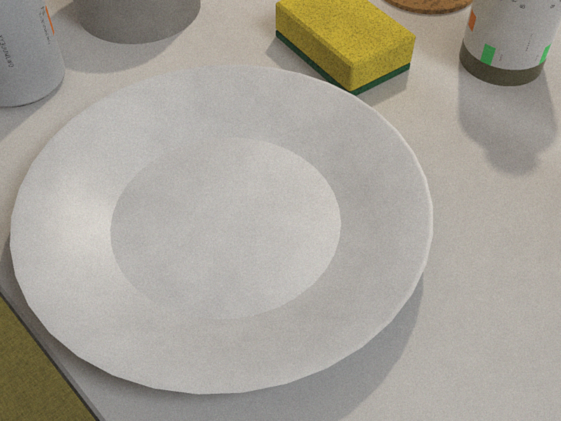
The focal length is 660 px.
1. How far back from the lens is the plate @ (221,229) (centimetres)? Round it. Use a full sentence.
The plate @ (221,229) sits 39 cm from the camera.
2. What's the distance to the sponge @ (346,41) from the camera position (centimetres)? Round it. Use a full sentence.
The scene depth at the sponge @ (346,41) is 46 cm.
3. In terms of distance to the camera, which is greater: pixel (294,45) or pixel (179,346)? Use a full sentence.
From the camera's viewpoint, the farther of pixel (294,45) and pixel (179,346) is pixel (294,45).
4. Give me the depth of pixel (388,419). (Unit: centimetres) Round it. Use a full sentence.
From the viewpoint of this photo, pixel (388,419) is 32 cm away.
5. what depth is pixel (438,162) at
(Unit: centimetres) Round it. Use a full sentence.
The distance from the camera to pixel (438,162) is 43 cm.
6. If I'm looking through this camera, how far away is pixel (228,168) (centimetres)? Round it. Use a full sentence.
The camera sees pixel (228,168) at a depth of 42 cm.
